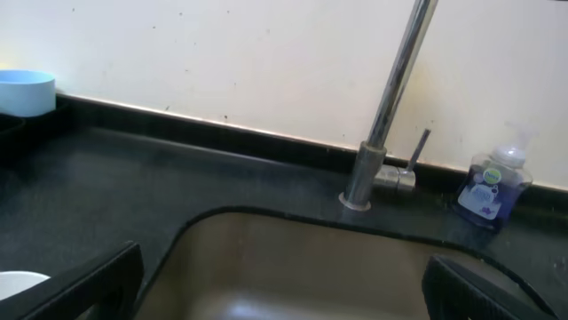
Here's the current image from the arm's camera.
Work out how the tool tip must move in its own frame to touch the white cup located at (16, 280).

Left 219 millimetres, down 122 millimetres, forward 85 millimetres.

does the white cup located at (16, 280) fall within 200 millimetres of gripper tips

No.

